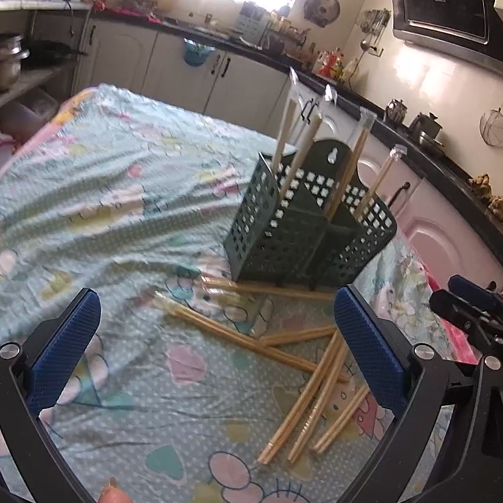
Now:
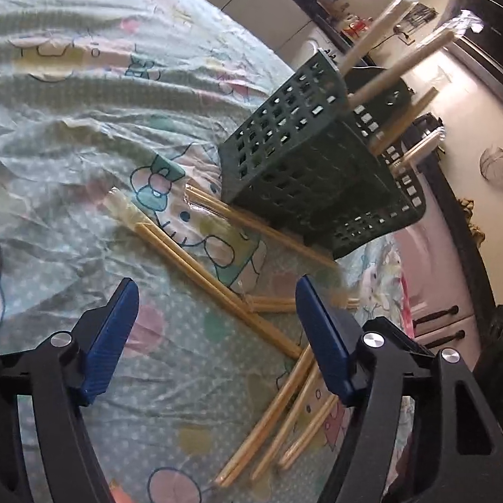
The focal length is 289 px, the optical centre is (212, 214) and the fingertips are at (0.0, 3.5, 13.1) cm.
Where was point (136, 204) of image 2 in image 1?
[173, 298]
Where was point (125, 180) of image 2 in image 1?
[163, 286]
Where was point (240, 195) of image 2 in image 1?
[242, 273]
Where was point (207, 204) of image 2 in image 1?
[220, 286]
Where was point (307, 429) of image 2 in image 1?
[336, 421]
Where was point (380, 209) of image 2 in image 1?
[355, 244]
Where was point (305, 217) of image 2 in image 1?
[299, 271]
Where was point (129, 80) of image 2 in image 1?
[147, 220]
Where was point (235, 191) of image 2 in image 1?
[238, 271]
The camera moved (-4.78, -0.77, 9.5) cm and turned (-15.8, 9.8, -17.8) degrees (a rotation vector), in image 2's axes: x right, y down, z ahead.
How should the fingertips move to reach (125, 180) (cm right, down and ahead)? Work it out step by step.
Same point in image 1: (163, 286)
Lens distortion: small
Without the rotation = (163, 286) rotated by (15.8, -9.8, 17.8) degrees = (104, 181)
Disparity in x = 104 - 125 = -21 px
Pixels from centre = 104 - 212 = -108 px
Depth = (focal length * move right - pixels from centre * move ahead) / disparity = (289 * (-4.78) - (-108) * 9.5) / (-21) = (-1381.42 - (-1026)) / (-21) = -355.42 / (-21) = 16.9 cm
Right of the camera ≈ -5.3 cm
Down from the camera ≈ -2.0 cm
Offset = (right, down, depth) - fingertips = (-5.3, -2.0, 16.9) - (0.0, 3.5, 13.1) = (-5.3, -5.5, 3.8) cm
Is that point where the fingertips would close? no
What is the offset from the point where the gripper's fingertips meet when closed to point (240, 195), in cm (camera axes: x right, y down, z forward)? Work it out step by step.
Same point in image 1: (242, 273)
Lens distortion: small
Without the rotation = (242, 273) rotated by (15.8, -9.8, 17.8) degrees = (186, 192)
Disparity in x = 186 - 240 = -54 px
Pixels from centre = 186 - 212 = -26 px
Depth = (focal length * move right - pixels from centre * move ahead) / disparity = (289 * (-4.78) - (-26) * 9.5) / (-54) = (-1381.42 - (-247)) / (-54) = -1134.42 / (-54) = 21.0 cm
Right of the camera = (x - centre x) * depth / focal length = (240 - 212) * 21.0 / 289 = 2.0 cm
Down from the camera = (y - centre y) * depth / focal length = (195 - 214) * 21.0 / 289 = -1.4 cm
Offset = (right, down, depth) - fingertips = (2.0, -1.4, 21.0) - (0.0, 3.5, 13.1) = (2.0, -4.9, 7.9) cm
Is that point where the fingertips would close? no
